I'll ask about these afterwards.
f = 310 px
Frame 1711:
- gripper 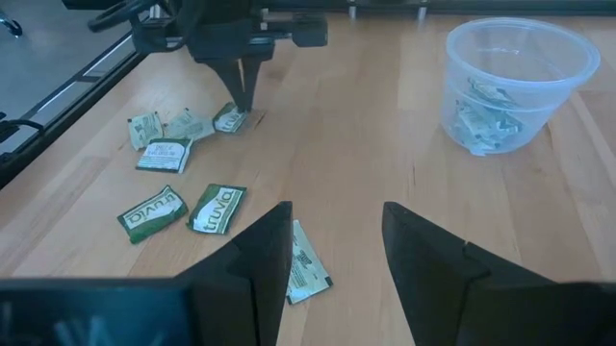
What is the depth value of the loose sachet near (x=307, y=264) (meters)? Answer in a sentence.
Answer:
The distance from the camera to the loose sachet near (x=307, y=264) is 0.229 metres.
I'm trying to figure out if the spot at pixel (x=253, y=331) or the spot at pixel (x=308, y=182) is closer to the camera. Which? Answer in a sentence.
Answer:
Of the spot at pixel (x=253, y=331) and the spot at pixel (x=308, y=182), the camera is closer to the spot at pixel (x=253, y=331).
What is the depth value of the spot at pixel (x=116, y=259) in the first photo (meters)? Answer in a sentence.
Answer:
The camera sees the spot at pixel (x=116, y=259) in the first photo at a depth of 0.246 metres.
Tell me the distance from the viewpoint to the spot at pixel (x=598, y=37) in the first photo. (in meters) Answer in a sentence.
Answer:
Measured from the camera, the spot at pixel (x=598, y=37) in the first photo is 0.401 metres away.
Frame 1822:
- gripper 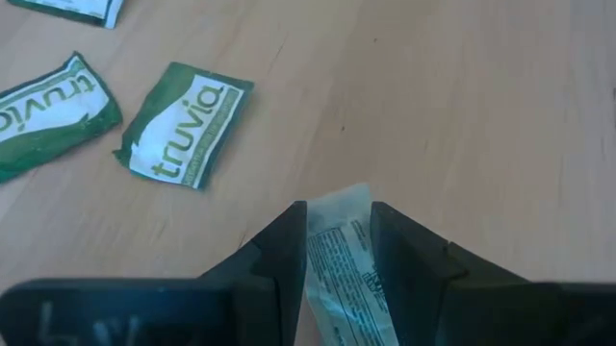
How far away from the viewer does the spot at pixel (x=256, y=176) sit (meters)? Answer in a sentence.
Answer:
Measured from the camera, the spot at pixel (x=256, y=176) is 0.117 metres away.
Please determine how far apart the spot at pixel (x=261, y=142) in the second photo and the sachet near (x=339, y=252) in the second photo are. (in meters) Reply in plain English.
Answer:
Straight-line distance, the spot at pixel (x=261, y=142) in the second photo to the sachet near (x=339, y=252) in the second photo: 0.051 metres.
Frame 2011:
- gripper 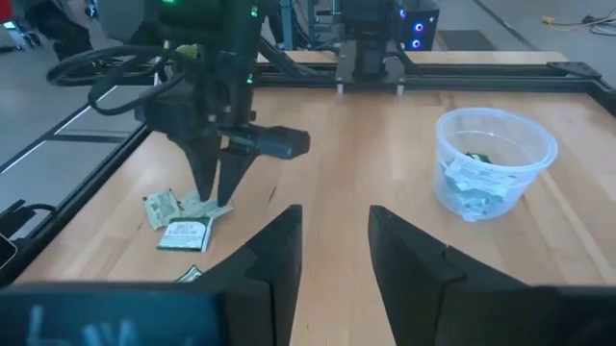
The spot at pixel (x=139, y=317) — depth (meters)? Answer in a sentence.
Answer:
The image puts the spot at pixel (x=139, y=317) at a depth of 0.035 metres.
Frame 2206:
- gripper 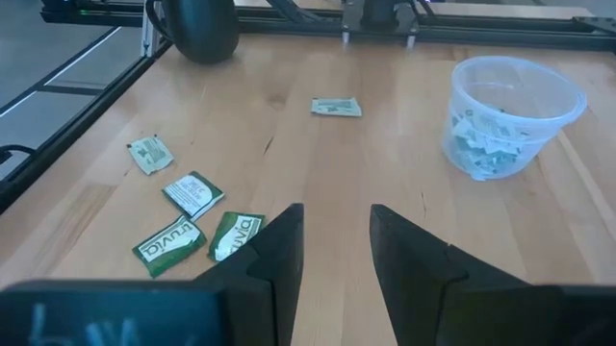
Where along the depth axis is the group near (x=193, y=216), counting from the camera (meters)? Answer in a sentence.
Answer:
The group near (x=193, y=216) appears at a camera distance of 0.287 metres.
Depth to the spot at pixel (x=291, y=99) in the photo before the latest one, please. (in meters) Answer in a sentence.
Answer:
The camera sees the spot at pixel (x=291, y=99) in the photo before the latest one at a depth of 0.564 metres.
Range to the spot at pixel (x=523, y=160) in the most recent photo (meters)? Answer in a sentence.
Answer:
Along the camera's viewing axis, the spot at pixel (x=523, y=160) in the most recent photo is 0.285 metres out.
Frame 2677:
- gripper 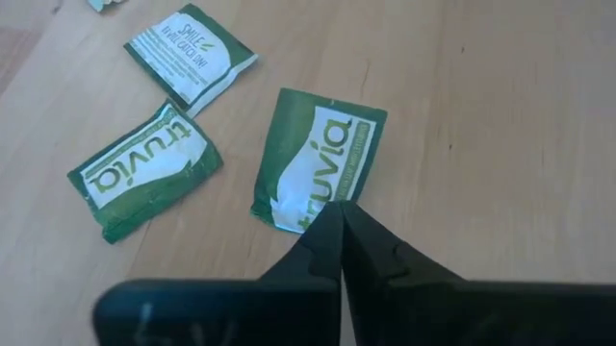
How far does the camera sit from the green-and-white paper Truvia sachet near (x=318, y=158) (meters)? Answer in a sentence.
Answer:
Along the camera's viewing axis, the green-and-white paper Truvia sachet near (x=318, y=158) is 0.113 metres out.
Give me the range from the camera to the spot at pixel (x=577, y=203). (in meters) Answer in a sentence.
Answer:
Along the camera's viewing axis, the spot at pixel (x=577, y=203) is 0.109 metres out.
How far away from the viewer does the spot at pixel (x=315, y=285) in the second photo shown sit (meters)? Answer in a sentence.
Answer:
From the lens, the spot at pixel (x=315, y=285) in the second photo shown is about 0.102 metres away.
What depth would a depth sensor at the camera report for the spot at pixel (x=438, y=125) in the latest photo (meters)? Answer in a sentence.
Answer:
The image puts the spot at pixel (x=438, y=125) in the latest photo at a depth of 0.122 metres.
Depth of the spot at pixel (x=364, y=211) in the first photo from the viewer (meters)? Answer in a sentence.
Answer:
The estimated depth of the spot at pixel (x=364, y=211) in the first photo from the camera is 0.257 metres.
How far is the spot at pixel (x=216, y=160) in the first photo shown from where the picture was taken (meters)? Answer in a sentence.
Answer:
The depth at the spot at pixel (x=216, y=160) in the first photo shown is 0.313 metres.
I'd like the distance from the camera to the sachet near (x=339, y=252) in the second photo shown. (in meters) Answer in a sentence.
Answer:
The sachet near (x=339, y=252) in the second photo shown has a depth from the camera of 0.104 metres.
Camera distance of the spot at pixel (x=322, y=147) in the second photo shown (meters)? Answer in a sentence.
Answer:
The z-distance from the camera to the spot at pixel (x=322, y=147) in the second photo shown is 0.121 metres.
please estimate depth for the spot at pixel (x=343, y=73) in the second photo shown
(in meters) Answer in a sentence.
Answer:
The spot at pixel (x=343, y=73) in the second photo shown lies at roughly 0.133 metres from the camera.
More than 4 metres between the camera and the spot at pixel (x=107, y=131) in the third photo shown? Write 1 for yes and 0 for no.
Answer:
0
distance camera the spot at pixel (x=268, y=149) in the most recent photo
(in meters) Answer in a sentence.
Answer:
Relative to the camera, the spot at pixel (x=268, y=149) in the most recent photo sits at a depth of 0.117 metres.
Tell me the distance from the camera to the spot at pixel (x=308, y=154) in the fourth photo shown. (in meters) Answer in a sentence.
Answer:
The spot at pixel (x=308, y=154) in the fourth photo shown sits 0.343 metres from the camera.
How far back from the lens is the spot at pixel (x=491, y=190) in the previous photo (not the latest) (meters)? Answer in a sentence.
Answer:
The z-distance from the camera to the spot at pixel (x=491, y=190) in the previous photo (not the latest) is 0.302 metres.
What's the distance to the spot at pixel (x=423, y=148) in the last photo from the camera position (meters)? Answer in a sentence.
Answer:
The distance between the lens and the spot at pixel (x=423, y=148) in the last photo is 0.119 metres.
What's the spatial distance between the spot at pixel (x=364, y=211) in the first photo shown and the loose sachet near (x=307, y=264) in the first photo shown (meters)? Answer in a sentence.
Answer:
Measured in 3D, the distance from the spot at pixel (x=364, y=211) in the first photo shown to the loose sachet near (x=307, y=264) in the first photo shown is 0.065 metres.
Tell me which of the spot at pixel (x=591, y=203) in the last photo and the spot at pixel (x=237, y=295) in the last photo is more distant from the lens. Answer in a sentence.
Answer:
Given the spot at pixel (x=591, y=203) in the last photo and the spot at pixel (x=237, y=295) in the last photo, the farther one from the lens is the spot at pixel (x=591, y=203) in the last photo.
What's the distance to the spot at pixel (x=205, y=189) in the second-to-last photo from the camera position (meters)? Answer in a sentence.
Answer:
The image puts the spot at pixel (x=205, y=189) in the second-to-last photo at a depth of 0.307 metres.
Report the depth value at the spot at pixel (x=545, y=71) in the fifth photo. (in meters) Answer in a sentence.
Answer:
From the lens, the spot at pixel (x=545, y=71) in the fifth photo is about 0.127 metres away.
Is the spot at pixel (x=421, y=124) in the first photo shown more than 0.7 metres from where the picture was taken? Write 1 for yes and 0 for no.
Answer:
0
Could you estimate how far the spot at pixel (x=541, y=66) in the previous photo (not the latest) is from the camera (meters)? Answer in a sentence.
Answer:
The depth at the spot at pixel (x=541, y=66) in the previous photo (not the latest) is 0.292 metres.
